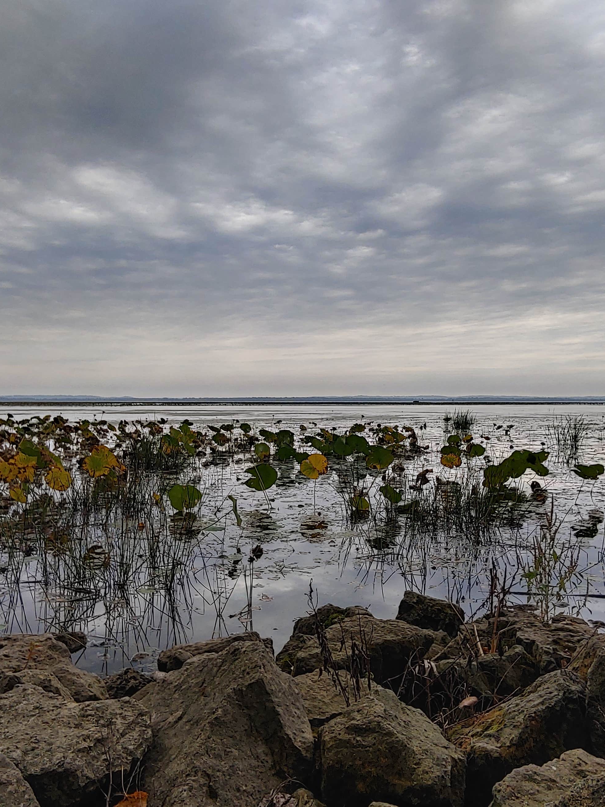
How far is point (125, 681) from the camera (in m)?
4.012
